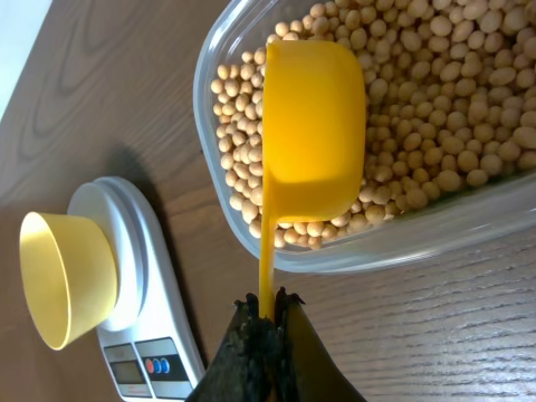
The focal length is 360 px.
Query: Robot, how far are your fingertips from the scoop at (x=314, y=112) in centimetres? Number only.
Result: 6.2
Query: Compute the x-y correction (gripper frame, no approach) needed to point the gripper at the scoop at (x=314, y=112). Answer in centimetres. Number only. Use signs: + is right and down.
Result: 1.6, -5.1
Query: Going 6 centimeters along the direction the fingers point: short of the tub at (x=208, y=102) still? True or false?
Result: true
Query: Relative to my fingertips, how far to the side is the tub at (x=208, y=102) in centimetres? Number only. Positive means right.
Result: -2.3
